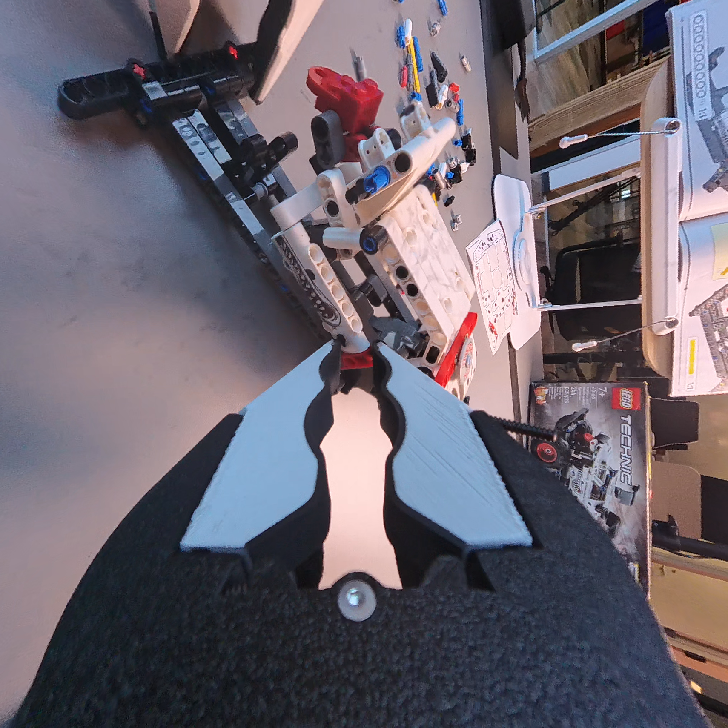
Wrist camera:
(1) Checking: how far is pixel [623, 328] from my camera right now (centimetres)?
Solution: 195.2 centimetres
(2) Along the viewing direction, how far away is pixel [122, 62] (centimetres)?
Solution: 13.6 centimetres
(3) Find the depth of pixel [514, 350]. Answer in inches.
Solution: 19.2 inches
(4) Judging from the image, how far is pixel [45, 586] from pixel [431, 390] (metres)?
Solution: 0.141 metres
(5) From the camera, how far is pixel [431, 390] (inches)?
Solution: 4.1 inches
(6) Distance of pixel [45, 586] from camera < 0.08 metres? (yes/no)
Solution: no
